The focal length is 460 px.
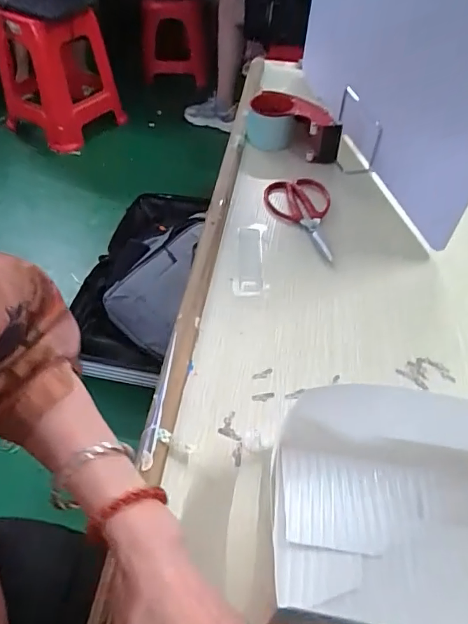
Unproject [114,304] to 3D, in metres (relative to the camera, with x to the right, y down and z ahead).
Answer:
(-0.321, -0.020, 1.245)

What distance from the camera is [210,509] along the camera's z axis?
40.6 cm

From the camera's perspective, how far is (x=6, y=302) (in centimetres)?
28.7

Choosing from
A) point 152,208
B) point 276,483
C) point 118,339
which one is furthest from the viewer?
point 152,208

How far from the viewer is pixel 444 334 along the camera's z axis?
0.550 m

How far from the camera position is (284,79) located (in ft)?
3.380

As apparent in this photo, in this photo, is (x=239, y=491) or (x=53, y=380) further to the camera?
(x=239, y=491)

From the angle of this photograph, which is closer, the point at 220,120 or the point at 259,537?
the point at 259,537

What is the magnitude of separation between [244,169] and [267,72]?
354mm

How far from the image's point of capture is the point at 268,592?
0.370 meters

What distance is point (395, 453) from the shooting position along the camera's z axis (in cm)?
42.6

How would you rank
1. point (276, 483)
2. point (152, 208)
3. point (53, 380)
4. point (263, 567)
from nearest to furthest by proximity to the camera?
point (53, 380), point (263, 567), point (276, 483), point (152, 208)

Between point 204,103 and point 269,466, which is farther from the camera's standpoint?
point 204,103

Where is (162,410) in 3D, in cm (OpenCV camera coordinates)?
(-7.2, 9.9, 46.4)

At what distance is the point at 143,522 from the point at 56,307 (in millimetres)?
163

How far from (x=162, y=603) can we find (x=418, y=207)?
1.344 m

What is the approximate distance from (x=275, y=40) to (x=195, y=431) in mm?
1635

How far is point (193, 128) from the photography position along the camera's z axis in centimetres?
221.7

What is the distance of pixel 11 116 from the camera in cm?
226.9

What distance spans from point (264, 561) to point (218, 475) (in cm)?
8.3

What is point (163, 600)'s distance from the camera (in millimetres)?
282

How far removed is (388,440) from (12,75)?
7.745 feet

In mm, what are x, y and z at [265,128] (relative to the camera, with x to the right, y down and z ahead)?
(53, -310, 783)
